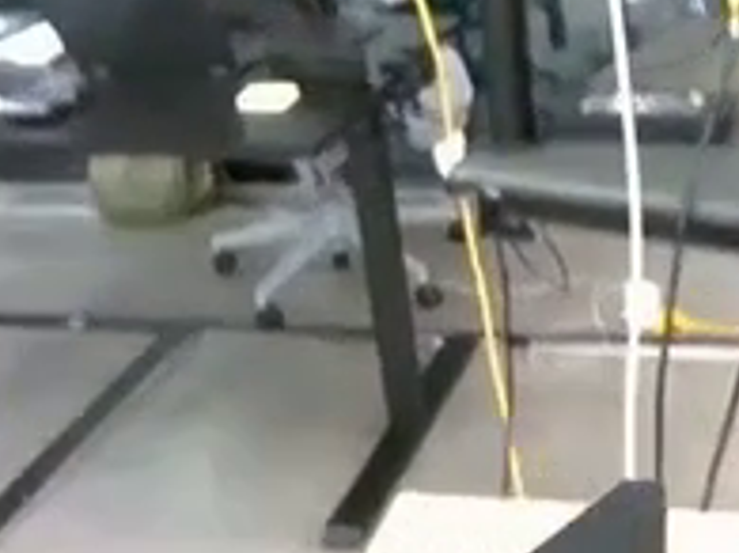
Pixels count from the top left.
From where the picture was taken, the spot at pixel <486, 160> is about 127.8 centimeters away.
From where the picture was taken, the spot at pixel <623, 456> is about 246.6 centimeters away.
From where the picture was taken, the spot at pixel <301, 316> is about 324.6 centimeters away.
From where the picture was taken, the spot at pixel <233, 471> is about 265.3 centimeters away.
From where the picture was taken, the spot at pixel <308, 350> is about 306.2 centimeters away.
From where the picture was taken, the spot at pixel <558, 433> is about 258.9 centimeters away.
